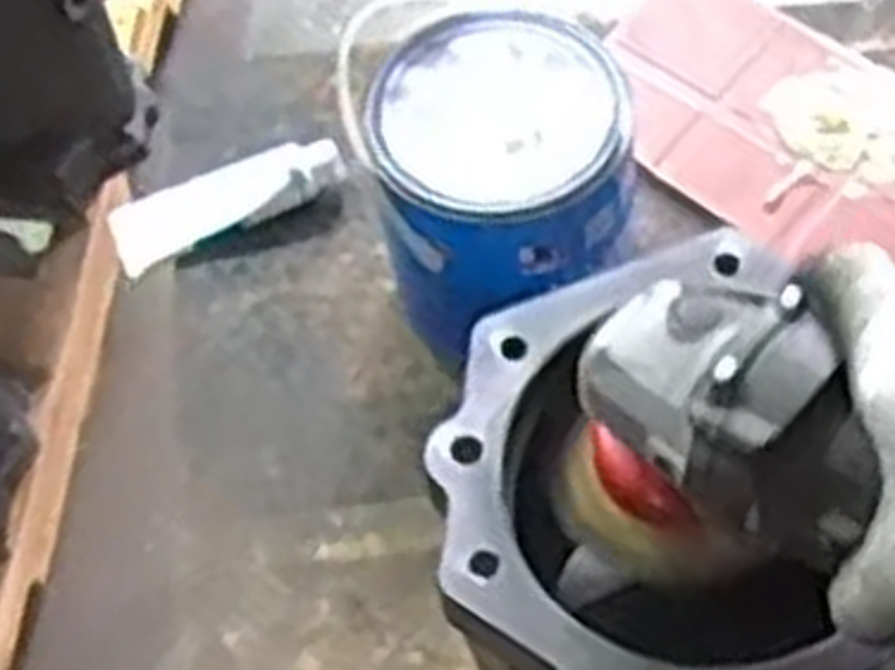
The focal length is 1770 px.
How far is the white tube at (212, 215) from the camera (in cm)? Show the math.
Endpoints: (115, 249), (339, 149)
Physical span ≈ 15.8 cm
Span in pixels = √((339 − 115)² + (249 − 149)²) = 245 px
Depth = focal length × physical span / span in pixels = 1770 × 15.8 / 245 = 114.1 cm
